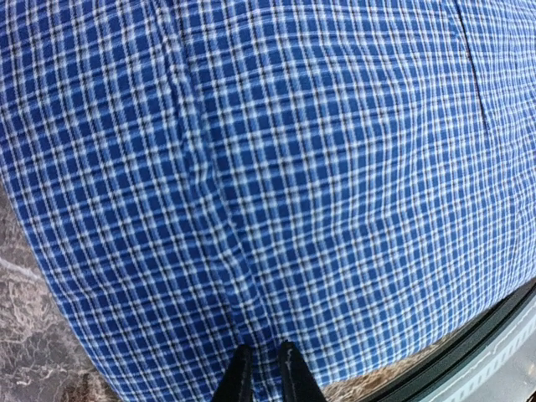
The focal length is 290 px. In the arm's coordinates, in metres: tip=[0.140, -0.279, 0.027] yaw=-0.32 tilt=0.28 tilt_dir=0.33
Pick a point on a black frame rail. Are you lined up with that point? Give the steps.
Black frame rail: pixel (486, 335)
Spot straight below the gripper: (264, 345)
Error right in the image ≈ 0.174 m
Error up in the image ≈ -0.064 m (as if seen from straight overhead; perspective puts the point's pixel above the landing spot)
Image right, in the arm's axes = (cos(yaw), sin(yaw)) = (cos(-0.32), sin(-0.32)) = (0.949, -0.315)
Image up, in the arm's axes = (-sin(yaw), cos(yaw)) = (0.315, 0.949)
Move = error right × image right + error up × image up = 0.174 × (0.949, -0.315) + (-0.064) × (0.315, 0.949) = (0.145, -0.116) m
Target = tip + move = (0.140, -0.279) + (0.145, -0.116) = (0.285, -0.395) m
Distance to move = √(0.145² + (-0.116)²) = 0.186 m
Lined up (within 0.02 m)? 0.186 ≥ 0.02, so no
